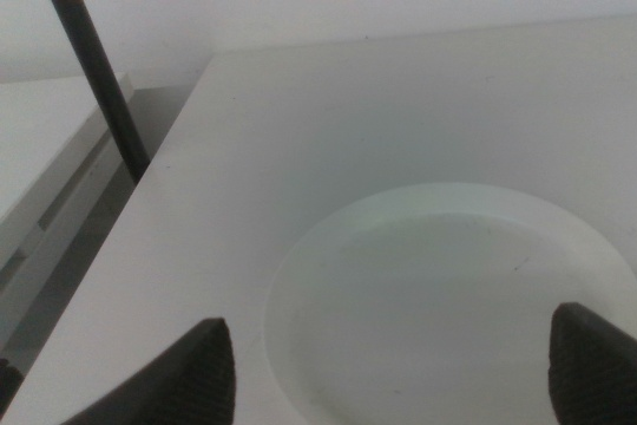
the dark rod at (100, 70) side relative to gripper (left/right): Left.
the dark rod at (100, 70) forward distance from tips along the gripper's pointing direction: 292 millimetres.
